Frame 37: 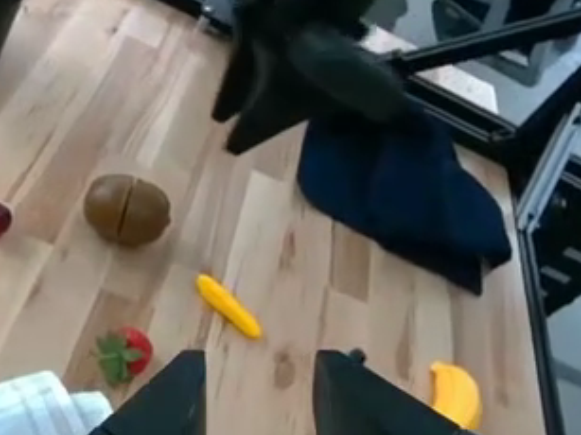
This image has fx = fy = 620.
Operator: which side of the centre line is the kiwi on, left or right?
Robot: left
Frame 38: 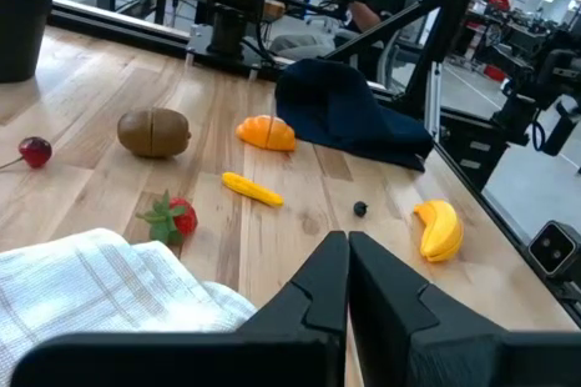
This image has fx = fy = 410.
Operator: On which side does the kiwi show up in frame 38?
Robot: left
